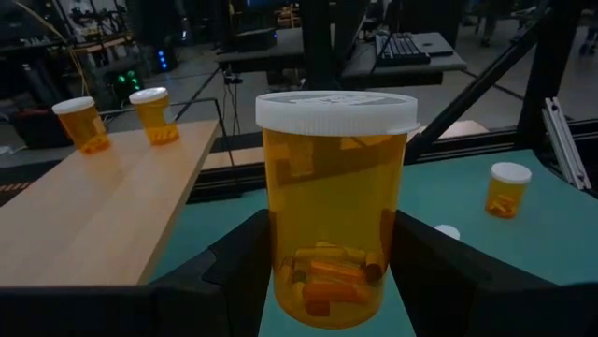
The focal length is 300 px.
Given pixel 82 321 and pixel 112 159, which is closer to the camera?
pixel 82 321

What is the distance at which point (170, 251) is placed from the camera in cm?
43.8

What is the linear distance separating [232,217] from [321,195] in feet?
1.418

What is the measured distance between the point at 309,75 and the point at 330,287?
1.323 ft

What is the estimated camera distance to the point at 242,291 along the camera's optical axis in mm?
69

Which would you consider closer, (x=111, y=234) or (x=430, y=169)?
(x=111, y=234)

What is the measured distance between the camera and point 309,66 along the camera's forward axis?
1.449ft

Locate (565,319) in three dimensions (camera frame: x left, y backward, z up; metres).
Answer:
(-0.035, -0.040, -0.020)

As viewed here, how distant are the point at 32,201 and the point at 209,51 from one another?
531.0 cm

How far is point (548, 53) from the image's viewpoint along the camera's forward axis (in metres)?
0.458

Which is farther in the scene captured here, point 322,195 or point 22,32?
point 22,32

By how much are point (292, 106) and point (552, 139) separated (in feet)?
1.910

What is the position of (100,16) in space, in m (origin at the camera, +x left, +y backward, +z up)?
(2.767, -4.118, 2.127)

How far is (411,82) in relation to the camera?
2.930 ft

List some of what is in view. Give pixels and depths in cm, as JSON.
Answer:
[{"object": "white cap", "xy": [336, 114], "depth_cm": 6.6}, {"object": "wooden shelf", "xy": [89, 215], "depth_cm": 27.4}]

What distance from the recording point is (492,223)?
405 mm

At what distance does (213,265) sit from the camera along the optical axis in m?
0.066

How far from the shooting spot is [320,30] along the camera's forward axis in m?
0.408
